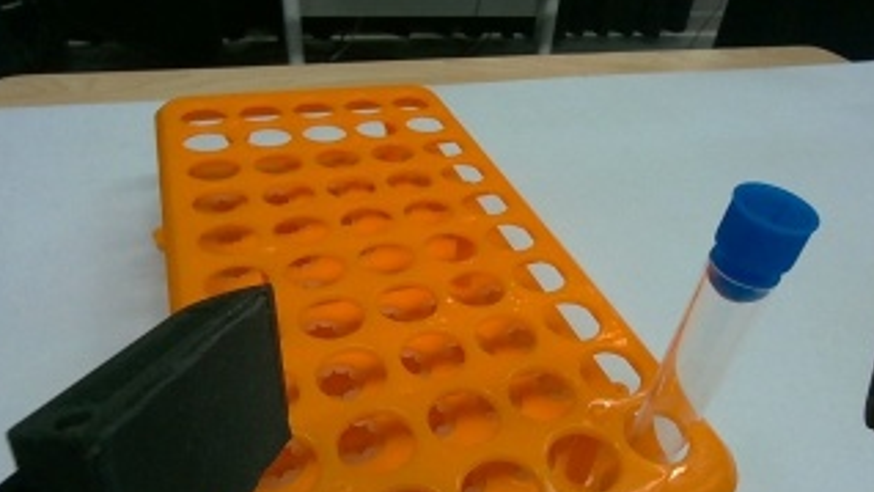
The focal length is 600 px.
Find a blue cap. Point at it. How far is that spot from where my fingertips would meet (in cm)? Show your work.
Where the fingertips would meet: pixel (570, 326), depth ≈ 11.4 cm
Blue cap: pixel (768, 224), depth ≈ 10.6 cm
Ahead = object depth − fingertip depth = 10.6 − 11.4 = -0.8 cm
Right of the fingertips ≈ 3.5 cm
Down from the fingertips ≈ -1.9 cm
Straight-line distance = √(ahead² + right² + down²) = √((-0.8)² + 3.5² + (-1.9)²) = 4.1 cm
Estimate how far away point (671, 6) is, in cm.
254.4
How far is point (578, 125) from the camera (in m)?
0.406
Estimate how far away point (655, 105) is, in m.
0.448
